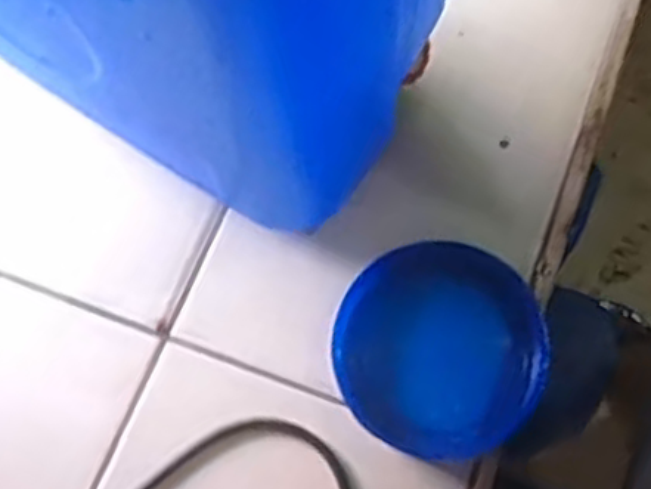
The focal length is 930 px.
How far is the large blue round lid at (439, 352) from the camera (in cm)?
54.5
